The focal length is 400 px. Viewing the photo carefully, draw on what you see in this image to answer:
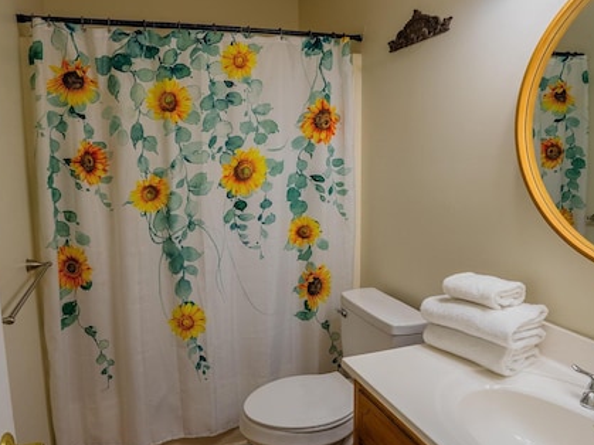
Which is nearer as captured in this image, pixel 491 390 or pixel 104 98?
pixel 491 390

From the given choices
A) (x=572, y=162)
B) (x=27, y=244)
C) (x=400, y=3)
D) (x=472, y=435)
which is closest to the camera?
(x=472, y=435)

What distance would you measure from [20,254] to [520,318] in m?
1.57

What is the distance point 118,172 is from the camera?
5.26 ft

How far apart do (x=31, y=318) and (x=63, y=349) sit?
0.22 m

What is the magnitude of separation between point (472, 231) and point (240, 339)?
1127mm

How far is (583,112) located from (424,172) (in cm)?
56

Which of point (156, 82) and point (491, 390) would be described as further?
point (156, 82)

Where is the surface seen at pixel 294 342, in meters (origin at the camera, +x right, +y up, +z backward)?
(-0.03, -0.59, -2.01)

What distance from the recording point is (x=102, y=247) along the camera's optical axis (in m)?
1.62

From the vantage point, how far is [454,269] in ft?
5.04

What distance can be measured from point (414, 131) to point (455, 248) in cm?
49

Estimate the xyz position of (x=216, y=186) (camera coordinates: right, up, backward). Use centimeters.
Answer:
(-37, 16, -175)

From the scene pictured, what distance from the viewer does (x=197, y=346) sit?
1.83 metres

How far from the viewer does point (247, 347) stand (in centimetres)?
195

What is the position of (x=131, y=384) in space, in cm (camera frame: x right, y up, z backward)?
(-74, -72, -173)

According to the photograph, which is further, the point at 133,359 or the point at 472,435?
the point at 133,359

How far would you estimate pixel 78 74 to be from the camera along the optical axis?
4.90ft

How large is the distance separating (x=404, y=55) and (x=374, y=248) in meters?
0.86

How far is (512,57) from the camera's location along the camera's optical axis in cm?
127

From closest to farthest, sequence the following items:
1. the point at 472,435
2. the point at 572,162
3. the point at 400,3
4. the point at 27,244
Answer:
the point at 472,435 < the point at 572,162 < the point at 27,244 < the point at 400,3

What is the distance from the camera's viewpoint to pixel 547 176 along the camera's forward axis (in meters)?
1.21

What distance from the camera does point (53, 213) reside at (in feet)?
4.93
